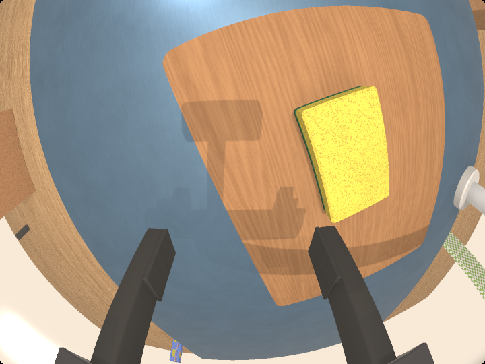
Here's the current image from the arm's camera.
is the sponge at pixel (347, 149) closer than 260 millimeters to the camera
Yep
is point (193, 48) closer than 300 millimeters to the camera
Yep
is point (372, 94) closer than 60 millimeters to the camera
Nope
